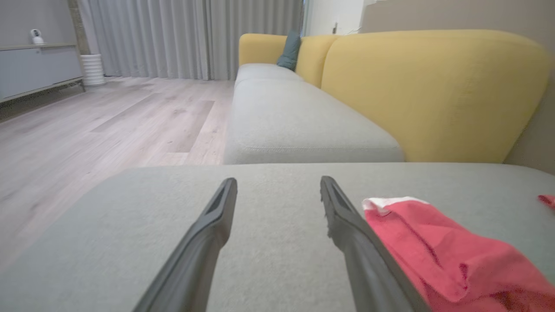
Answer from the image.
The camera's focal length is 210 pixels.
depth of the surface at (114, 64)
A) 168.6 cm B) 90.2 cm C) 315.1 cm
C
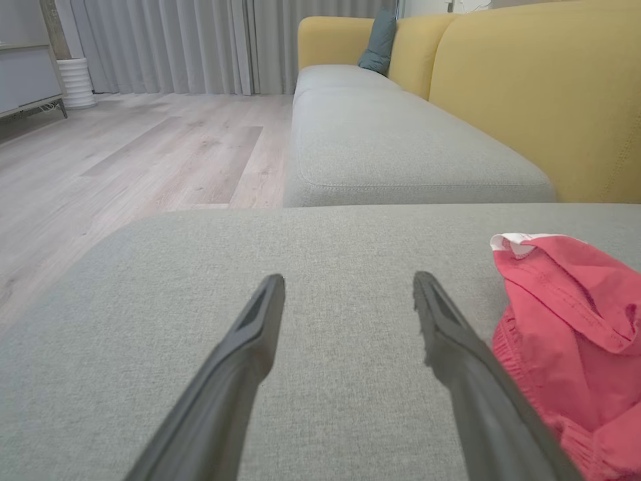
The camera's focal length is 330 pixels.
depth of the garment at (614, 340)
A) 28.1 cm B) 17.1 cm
B
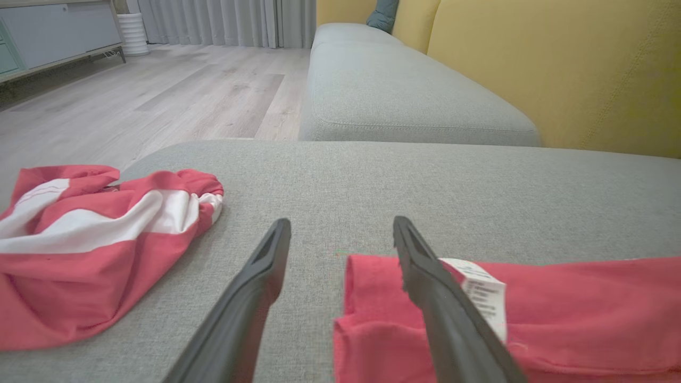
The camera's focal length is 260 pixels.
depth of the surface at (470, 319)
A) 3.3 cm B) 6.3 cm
B
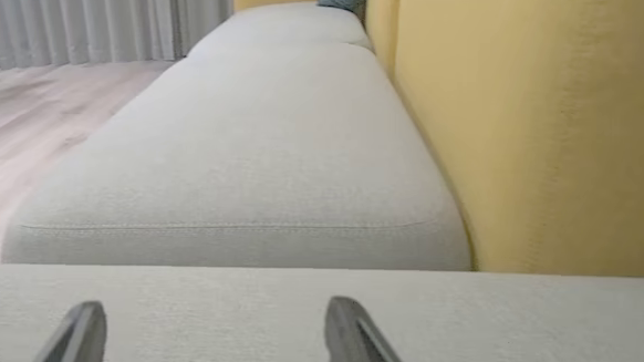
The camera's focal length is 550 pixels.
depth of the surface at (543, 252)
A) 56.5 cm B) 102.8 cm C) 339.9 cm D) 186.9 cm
A
